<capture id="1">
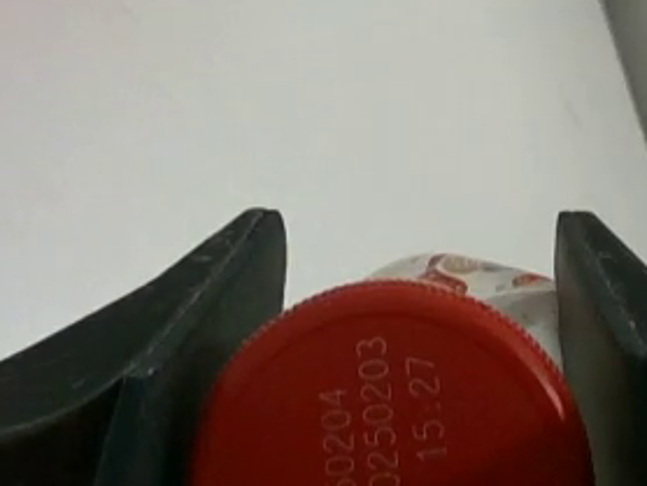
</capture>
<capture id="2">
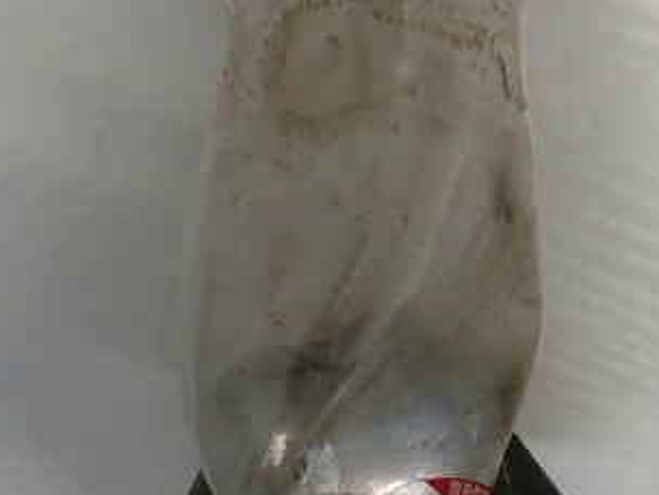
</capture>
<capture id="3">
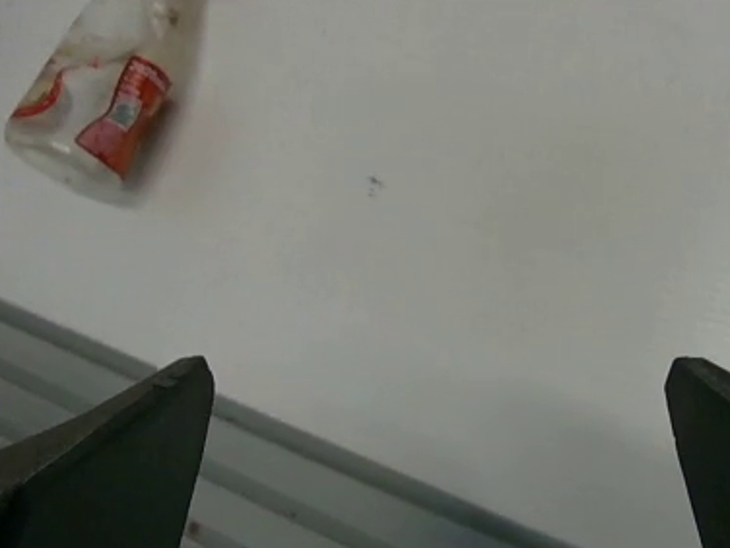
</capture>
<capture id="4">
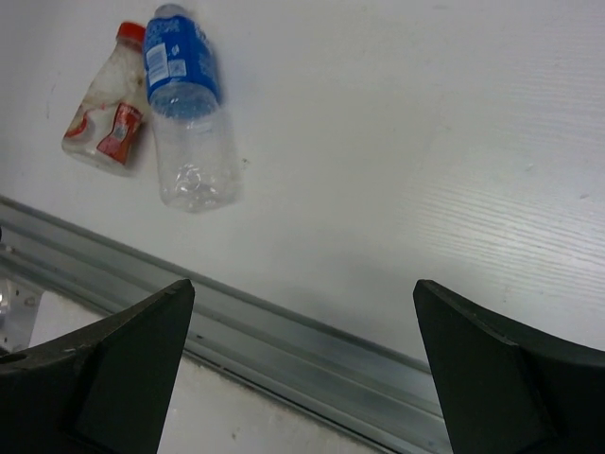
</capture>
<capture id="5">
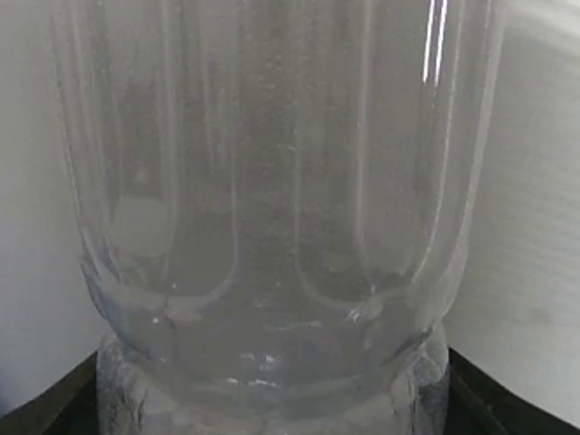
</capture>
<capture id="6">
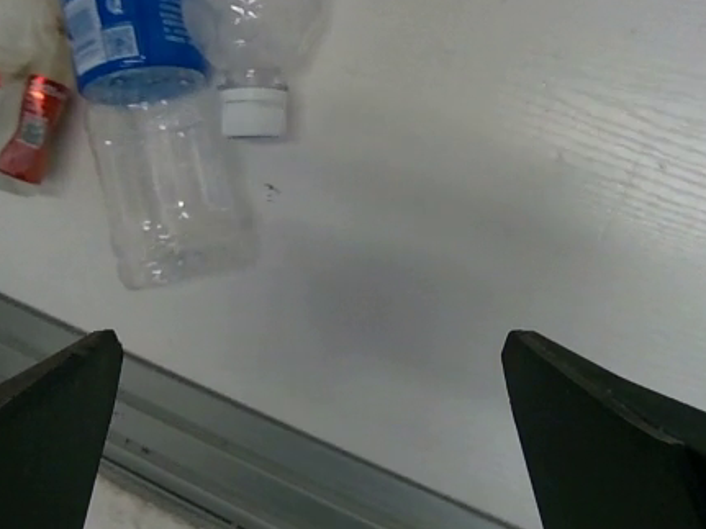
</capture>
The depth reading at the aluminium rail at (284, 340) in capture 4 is 32.4 cm.
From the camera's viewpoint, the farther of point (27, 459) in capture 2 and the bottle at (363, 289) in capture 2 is point (27, 459) in capture 2.
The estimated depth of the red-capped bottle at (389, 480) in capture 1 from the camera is 9.2 cm.
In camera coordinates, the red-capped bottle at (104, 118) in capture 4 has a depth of 35.5 cm.
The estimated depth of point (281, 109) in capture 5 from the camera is 13.7 cm.
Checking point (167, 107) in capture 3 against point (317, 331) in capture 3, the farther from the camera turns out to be point (167, 107) in capture 3.
